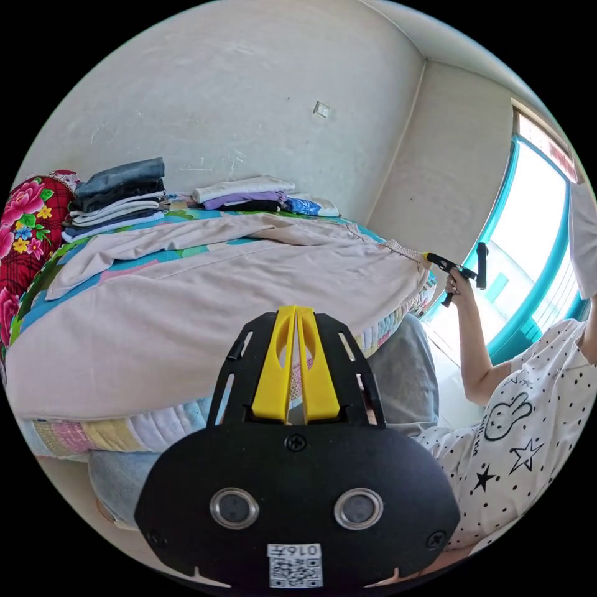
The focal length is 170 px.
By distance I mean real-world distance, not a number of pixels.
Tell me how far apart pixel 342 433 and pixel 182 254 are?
1.665 ft

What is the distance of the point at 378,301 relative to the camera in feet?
1.384

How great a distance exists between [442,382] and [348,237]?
5.985 feet

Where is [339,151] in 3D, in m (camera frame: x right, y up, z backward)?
(0.352, 1.375, -1.206)

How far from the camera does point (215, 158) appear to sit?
80.9cm

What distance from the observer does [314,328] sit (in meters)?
0.101

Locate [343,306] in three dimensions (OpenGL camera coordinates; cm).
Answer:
(9.3, -0.6, -37.5)

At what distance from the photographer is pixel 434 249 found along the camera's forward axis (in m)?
1.577

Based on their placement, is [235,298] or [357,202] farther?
[357,202]

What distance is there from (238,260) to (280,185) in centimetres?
74.2

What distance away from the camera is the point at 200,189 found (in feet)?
2.280

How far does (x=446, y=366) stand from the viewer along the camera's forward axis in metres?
1.568

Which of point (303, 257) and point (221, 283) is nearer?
point (221, 283)

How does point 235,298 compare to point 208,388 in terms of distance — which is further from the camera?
point 235,298

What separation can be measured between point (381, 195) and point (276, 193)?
5.600 feet

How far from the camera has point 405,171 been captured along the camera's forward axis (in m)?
1.505

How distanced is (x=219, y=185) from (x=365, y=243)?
81.2 centimetres

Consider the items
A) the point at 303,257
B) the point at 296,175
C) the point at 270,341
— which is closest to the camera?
the point at 270,341

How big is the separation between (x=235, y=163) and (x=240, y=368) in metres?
1.339

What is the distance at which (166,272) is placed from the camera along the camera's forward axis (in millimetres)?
318

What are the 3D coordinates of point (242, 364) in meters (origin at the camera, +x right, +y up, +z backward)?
(-0.028, -0.029, -0.079)

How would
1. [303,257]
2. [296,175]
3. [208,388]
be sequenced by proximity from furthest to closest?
[296,175] → [303,257] → [208,388]

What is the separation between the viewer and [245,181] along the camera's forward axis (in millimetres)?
866
